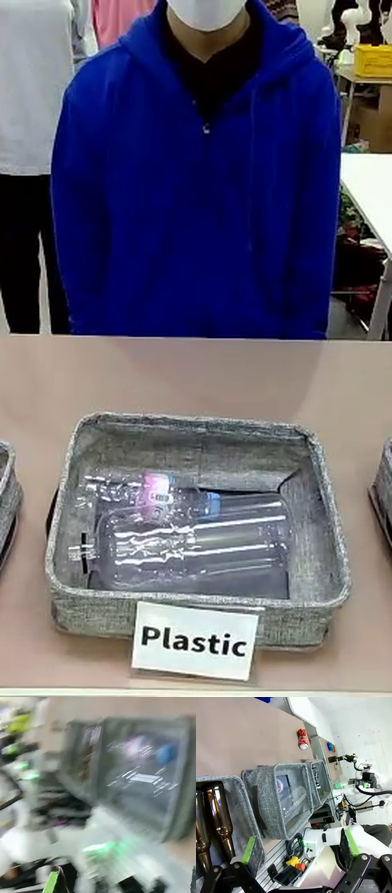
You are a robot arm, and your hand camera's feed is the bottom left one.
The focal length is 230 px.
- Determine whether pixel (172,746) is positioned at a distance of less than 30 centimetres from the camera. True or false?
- False.
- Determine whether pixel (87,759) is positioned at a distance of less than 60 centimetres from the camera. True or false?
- False.
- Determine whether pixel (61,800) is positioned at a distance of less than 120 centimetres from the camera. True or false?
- False.
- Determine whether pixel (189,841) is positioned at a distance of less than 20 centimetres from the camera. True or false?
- False.
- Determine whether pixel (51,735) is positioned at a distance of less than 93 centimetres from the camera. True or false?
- False.
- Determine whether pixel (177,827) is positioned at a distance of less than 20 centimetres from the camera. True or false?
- False.
